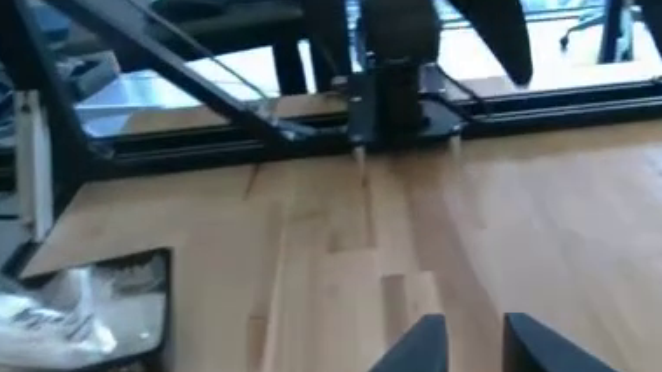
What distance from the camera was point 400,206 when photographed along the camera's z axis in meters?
0.538

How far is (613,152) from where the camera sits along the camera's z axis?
1.856ft

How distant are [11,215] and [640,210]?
0.625 m

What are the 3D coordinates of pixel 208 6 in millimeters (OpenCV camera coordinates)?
(-186, -281, 959)

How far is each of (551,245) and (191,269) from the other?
0.309 meters

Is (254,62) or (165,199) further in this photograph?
(254,62)

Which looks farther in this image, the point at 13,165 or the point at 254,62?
the point at 254,62

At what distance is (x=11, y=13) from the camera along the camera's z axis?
1.886 ft

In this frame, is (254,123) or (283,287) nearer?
(283,287)

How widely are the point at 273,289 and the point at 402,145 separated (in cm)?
24.1

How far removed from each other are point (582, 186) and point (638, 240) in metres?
0.094

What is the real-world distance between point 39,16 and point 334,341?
421 millimetres

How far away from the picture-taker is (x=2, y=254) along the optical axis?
584 mm

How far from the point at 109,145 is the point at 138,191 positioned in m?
0.088

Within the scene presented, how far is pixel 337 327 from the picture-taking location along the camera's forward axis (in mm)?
416

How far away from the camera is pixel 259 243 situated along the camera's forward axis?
0.523m

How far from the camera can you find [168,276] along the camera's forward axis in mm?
419

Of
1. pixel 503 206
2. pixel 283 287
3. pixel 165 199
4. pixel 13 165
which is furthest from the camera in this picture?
pixel 13 165

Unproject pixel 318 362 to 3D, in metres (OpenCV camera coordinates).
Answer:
(-0.008, 0.123, 0.391)

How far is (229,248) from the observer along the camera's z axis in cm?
52.2

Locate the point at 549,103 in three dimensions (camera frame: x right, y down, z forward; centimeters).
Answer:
(26.6, -10.2, 66.6)

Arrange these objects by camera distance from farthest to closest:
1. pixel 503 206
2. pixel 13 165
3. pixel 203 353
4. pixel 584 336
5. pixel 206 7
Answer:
pixel 206 7, pixel 13 165, pixel 503 206, pixel 203 353, pixel 584 336

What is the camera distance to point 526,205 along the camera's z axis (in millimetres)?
511
